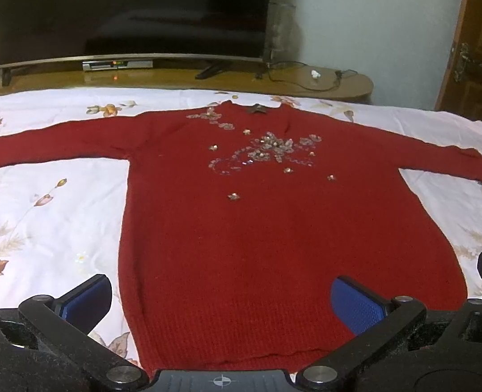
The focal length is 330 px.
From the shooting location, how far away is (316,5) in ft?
4.061

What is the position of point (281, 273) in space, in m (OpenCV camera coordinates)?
(0.043, 0.081, 0.343)

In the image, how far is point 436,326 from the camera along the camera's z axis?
0.084 m

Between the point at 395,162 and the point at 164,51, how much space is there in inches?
35.06

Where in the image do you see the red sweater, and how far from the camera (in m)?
(267, 237), 0.383 m

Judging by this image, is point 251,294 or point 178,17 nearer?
point 251,294

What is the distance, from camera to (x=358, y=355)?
0.069 metres

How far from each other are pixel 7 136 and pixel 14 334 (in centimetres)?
58.6

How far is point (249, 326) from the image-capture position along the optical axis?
0.288 meters

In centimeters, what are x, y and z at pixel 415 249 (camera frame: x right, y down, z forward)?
(22.5, 6.8, 38.7)

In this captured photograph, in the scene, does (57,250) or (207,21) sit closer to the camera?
(57,250)

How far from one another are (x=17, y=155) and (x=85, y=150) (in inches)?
4.98

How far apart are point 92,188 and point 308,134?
391 millimetres

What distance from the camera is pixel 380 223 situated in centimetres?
42.6

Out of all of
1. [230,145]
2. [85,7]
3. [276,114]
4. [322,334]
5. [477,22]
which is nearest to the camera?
[322,334]

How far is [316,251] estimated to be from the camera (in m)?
0.373

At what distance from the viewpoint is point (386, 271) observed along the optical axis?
1.165 ft

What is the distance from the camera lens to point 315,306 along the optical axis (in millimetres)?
312
